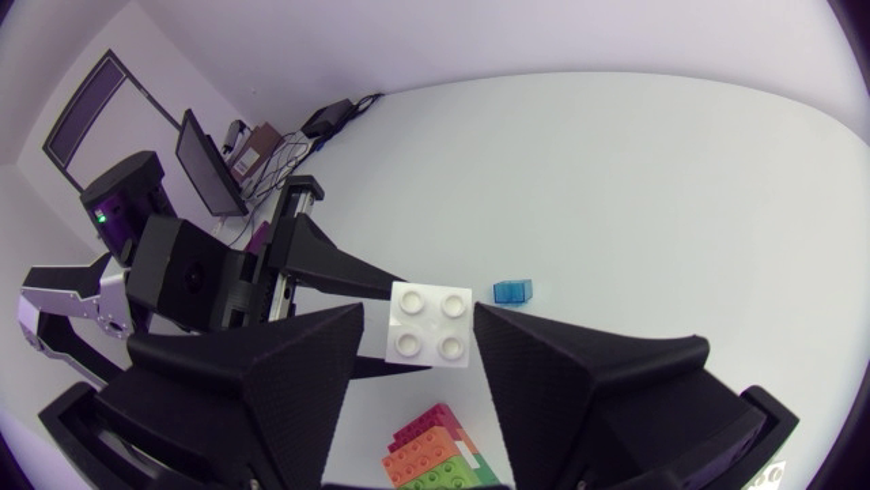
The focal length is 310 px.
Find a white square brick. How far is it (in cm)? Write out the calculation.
Location: (430, 308)
Edge pixels: (390, 321), (469, 329)
Span in pixels = √((469 - 390)² + (329 - 321)²) = 79 px
Real span ≈ 3.1 cm
Distance from the camera = focal length × real span / span in pixels = 310 × 3.1 / 79 = 12.2 cm
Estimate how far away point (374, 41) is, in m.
0.739
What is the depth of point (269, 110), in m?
1.739
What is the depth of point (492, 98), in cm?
56.6
